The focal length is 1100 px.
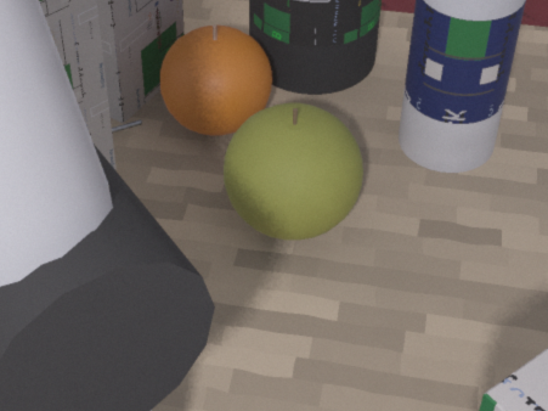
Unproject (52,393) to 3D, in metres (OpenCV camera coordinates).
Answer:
(-0.069, 0.058, 0.337)

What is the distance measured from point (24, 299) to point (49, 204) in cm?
3.0

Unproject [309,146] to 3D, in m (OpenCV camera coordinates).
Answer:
(0.019, -0.032, 0.595)

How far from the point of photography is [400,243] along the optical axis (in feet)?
2.109

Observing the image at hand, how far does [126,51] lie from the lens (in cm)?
67.9

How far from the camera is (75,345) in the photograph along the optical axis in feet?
1.080

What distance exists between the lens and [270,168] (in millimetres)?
594

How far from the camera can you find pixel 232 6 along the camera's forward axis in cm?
80.4

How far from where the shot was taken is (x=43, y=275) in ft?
1.037

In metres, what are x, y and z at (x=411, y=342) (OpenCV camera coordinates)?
(0.073, 0.073, 0.594)

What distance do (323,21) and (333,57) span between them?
0.031 m

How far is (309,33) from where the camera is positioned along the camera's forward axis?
27.50 inches

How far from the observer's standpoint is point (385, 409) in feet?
1.850

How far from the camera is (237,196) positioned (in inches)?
24.02
